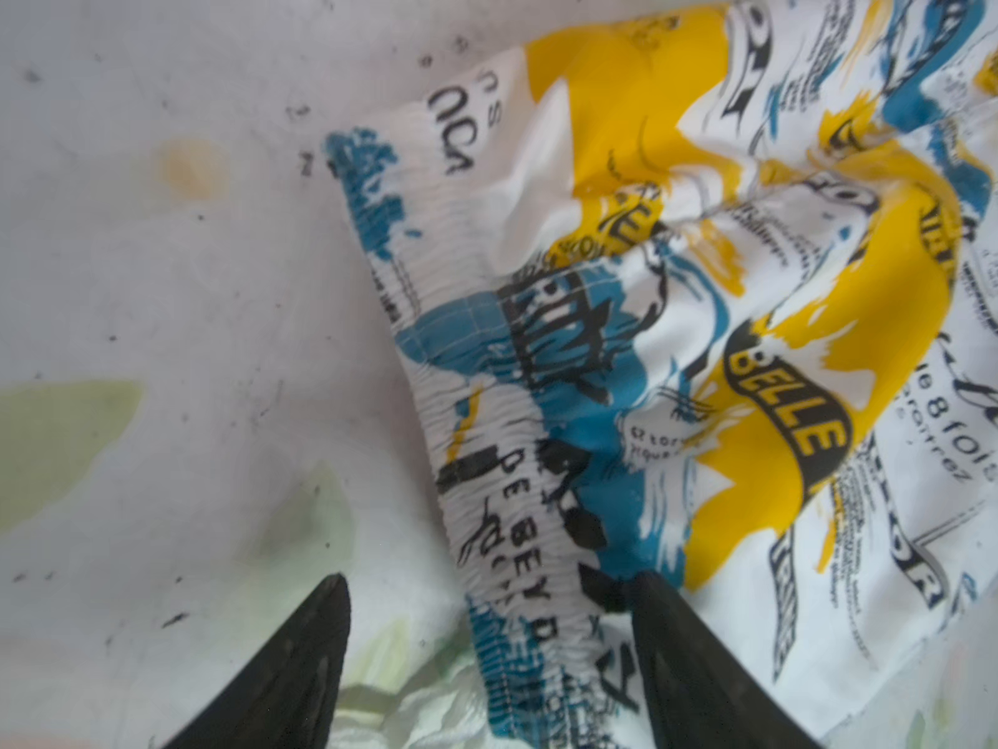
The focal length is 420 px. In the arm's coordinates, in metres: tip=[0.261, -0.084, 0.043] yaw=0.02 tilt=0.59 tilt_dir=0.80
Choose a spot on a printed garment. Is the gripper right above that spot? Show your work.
Printed garment: at (719, 230)
Where the gripper would land: (482, 592)
Offset right in the picture ≈ 0.060 m
Offset up in the picture ≈ 0.081 m
Picture right, in the arm's axes = (cos(yaw), sin(yaw)) = (cos(0.02), sin(0.02)) = (1.000, 0.020)
Picture up, in the arm's axes = (-sin(yaw), cos(yaw)) = (-0.020, 1.000)
Move = offset right × picture right + offset up × picture up = 0.060 × (1.000, 0.020) + 0.081 × (-0.020, 1.000) = (0.058, 0.082) m
Goal = tip + move = (0.261, -0.084) + (0.058, 0.082) = (0.319, -0.002) m
Distance to move = √(0.058² + 0.082²) = 0.100 m
Lined up (within 0.02 m)? 0.100 ≥ 0.02, so no
